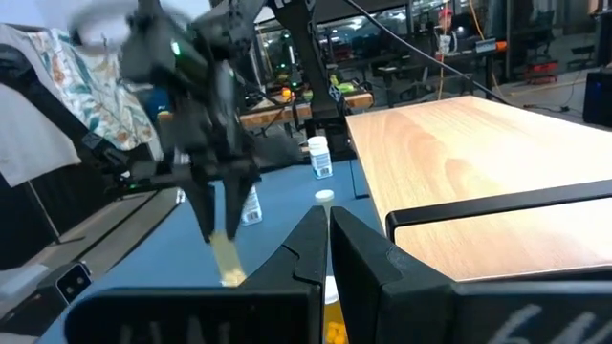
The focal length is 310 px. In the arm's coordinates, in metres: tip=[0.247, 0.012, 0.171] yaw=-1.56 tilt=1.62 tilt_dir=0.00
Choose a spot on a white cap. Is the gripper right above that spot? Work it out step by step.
White cap: pixel (323, 196)
Where the gripper would land: (346, 303)
Gap right in the picture ≈ -0.004 m
Gap up in the picture ≈ 0.308 m
Picture right, in the arm's axes = (cos(yaw), sin(yaw)) = (cos(-1.56), sin(-1.56)) = (0.011, -1.000)
Picture up, in the arm's axes = (-sin(yaw), cos(yaw)) = (1.000, 0.011)
Move = gap right × picture right + gap up × picture up = -0.004 × (0.011, -1.000) + 0.308 × (1.000, 0.011) = (0.308, 0.007) m
New position = tip + move = (0.247, 0.012) + (0.308, 0.007) = (0.555, 0.019) m
Distance to move = √(0.308² + 0.007²) = 0.308 m
Lined up (within 0.02 m)? 0.308 ≥ 0.02, so no
